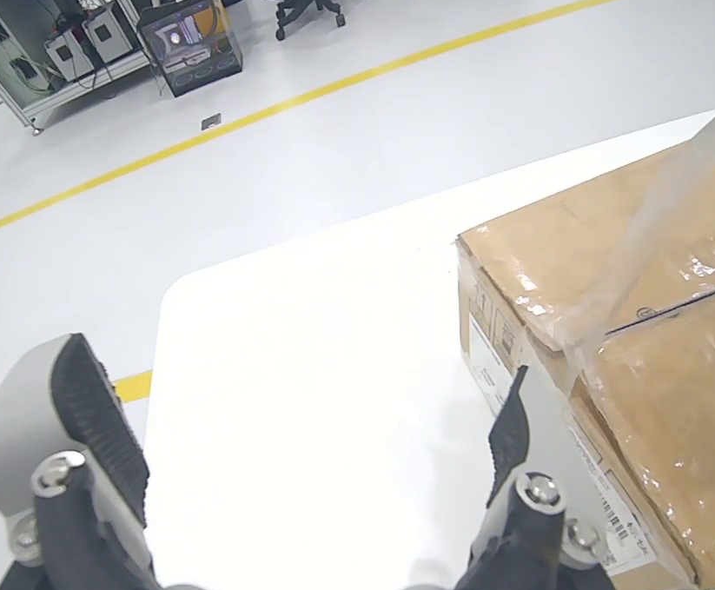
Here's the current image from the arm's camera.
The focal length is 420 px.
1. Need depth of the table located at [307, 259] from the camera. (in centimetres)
Estimated at 58.1 cm.
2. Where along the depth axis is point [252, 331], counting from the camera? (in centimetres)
Maybe 52.0 cm.
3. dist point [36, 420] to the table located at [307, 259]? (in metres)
They're about 0.507 m apart.
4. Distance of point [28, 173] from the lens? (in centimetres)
About 248.2 cm from the camera.
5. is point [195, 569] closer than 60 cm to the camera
yes
